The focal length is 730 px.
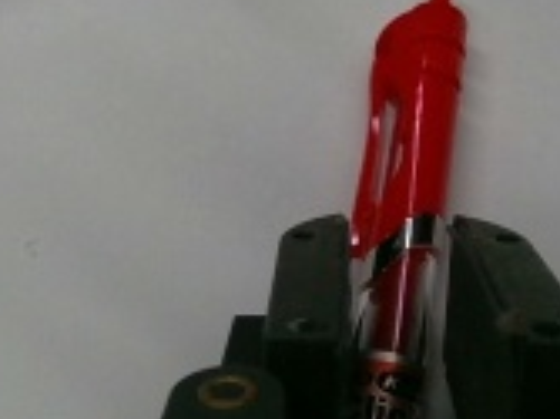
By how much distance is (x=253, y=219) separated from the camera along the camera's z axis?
12.5 cm

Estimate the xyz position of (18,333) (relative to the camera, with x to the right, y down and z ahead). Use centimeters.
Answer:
(-4.1, 2.0, 11.8)

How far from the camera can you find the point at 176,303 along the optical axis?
0.388ft

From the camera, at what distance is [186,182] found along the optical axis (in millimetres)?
129

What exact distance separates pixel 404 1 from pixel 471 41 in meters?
0.016

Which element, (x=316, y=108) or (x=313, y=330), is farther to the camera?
(x=316, y=108)

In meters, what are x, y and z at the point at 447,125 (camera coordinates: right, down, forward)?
(0.025, -0.013, 0.109)

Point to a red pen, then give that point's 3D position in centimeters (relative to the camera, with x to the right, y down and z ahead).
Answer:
(417,105), at (2.0, -1.5, 10.5)

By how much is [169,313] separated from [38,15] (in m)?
0.073

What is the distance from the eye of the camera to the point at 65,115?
0.139 m

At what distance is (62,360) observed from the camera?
11.6cm

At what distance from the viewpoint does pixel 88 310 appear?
119 millimetres

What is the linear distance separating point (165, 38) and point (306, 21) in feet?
0.092

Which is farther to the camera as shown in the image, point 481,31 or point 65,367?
point 481,31

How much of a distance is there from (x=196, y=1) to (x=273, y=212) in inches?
2.05

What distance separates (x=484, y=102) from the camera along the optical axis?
13.2 centimetres

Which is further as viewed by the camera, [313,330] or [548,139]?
[548,139]

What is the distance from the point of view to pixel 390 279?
0.093 m
